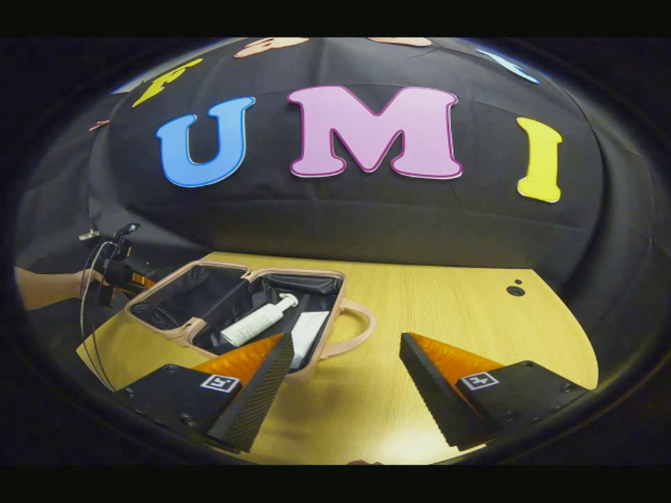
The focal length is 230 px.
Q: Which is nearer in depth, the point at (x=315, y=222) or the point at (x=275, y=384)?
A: point at (x=275, y=384)
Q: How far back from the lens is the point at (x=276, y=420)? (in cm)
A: 21.6
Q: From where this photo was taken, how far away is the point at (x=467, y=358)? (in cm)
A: 9.2
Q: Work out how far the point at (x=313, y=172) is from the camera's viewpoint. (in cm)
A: 47.1
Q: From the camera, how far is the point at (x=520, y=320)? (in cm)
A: 34.4
